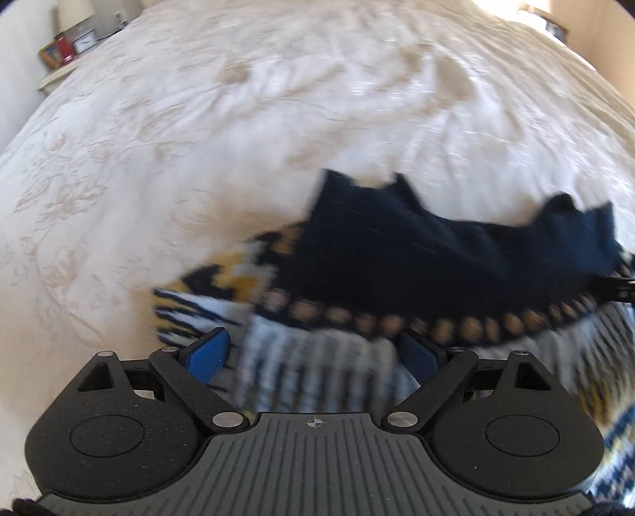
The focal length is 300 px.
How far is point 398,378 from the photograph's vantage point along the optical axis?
13.9 cm

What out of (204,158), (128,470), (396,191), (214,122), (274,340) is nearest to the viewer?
(128,470)

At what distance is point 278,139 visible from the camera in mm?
234

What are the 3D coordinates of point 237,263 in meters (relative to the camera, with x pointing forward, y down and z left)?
(0.175, -0.001, 0.046)

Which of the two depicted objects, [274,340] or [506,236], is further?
[506,236]

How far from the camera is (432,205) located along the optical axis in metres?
0.206

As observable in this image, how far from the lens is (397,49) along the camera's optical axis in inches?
14.64

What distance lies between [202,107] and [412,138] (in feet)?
0.710

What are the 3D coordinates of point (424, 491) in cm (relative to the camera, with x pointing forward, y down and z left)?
(4.0, 4.2, -2.0)

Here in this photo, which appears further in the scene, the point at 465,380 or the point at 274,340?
the point at 274,340

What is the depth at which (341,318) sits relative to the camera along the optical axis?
6.09 inches

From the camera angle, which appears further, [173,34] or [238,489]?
[173,34]

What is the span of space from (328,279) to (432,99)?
0.264 metres

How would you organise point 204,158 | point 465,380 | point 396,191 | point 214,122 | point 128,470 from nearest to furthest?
point 128,470 < point 465,380 < point 396,191 < point 204,158 < point 214,122

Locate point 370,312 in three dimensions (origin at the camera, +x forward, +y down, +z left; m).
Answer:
(0.156, 0.025, -0.030)

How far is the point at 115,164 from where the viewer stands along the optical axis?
0.755ft

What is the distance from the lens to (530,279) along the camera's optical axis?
165 millimetres

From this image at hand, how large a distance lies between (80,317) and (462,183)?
0.309m

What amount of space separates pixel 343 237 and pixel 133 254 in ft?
0.477

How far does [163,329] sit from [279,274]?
0.244 feet

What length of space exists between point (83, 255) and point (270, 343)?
0.553 ft

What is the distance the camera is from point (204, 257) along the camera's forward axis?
181 millimetres

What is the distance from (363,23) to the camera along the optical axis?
0.447m
